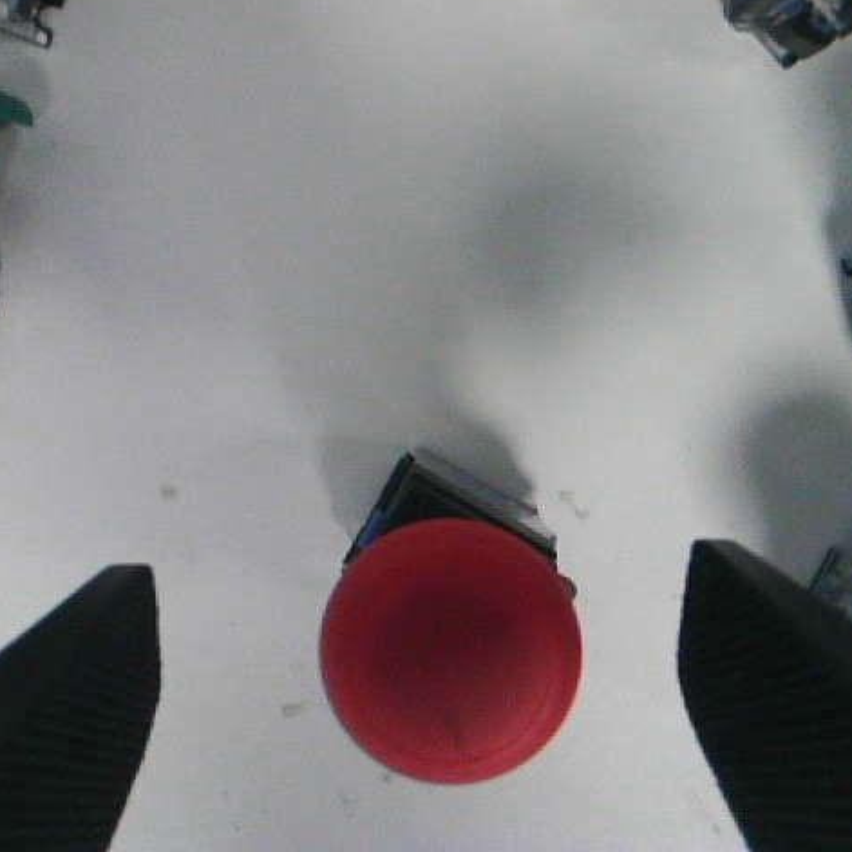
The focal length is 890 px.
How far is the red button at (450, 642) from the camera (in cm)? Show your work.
Actual span ≈ 3.8 cm
Edges: (450, 520), (450, 782)
Apparent span = 782 - 520 = 262 px
Distance = focal length × actual span / apparent span = 890 × 3.8 / 262 = 12.9 cm
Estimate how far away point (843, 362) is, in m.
0.199
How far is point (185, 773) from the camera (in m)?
0.211
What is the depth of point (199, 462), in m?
0.207
